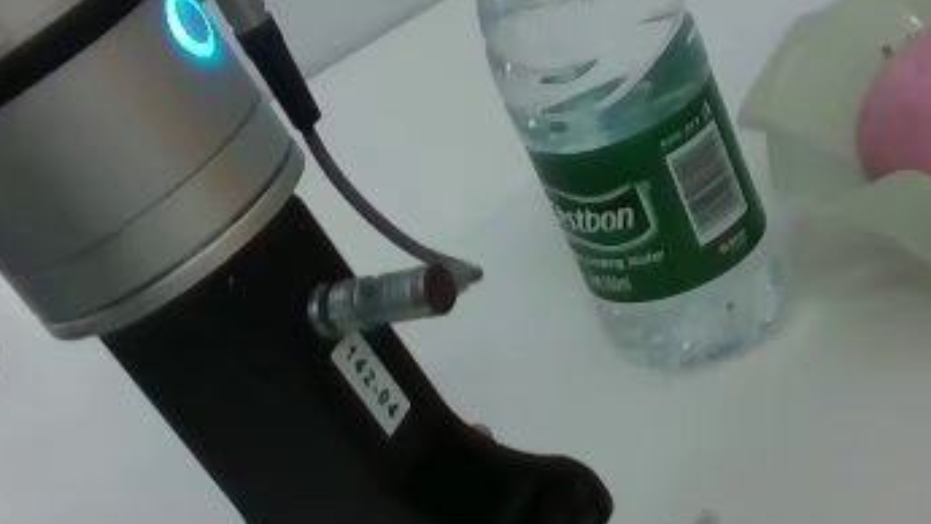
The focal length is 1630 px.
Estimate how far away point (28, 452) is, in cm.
64.6
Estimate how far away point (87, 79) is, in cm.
27.4
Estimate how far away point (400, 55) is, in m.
0.873
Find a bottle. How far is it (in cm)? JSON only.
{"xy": [600, 60], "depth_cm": 45.0}
